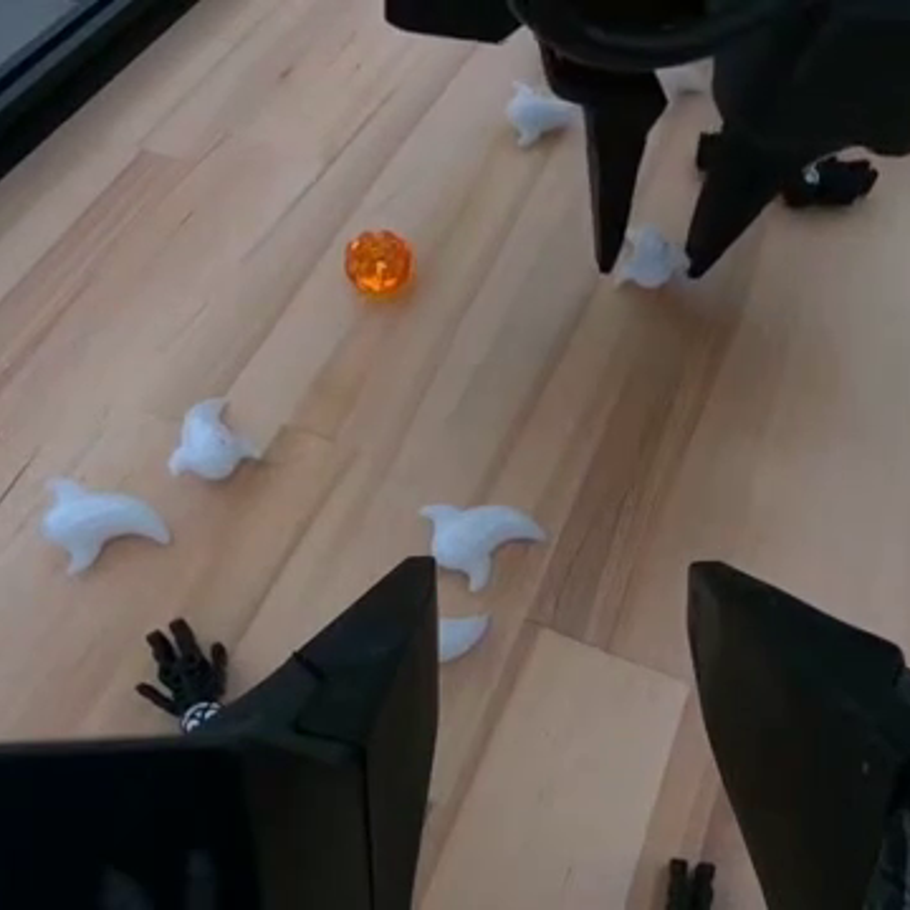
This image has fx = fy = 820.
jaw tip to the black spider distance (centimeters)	14.2
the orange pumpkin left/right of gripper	left
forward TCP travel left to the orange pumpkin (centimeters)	18.6
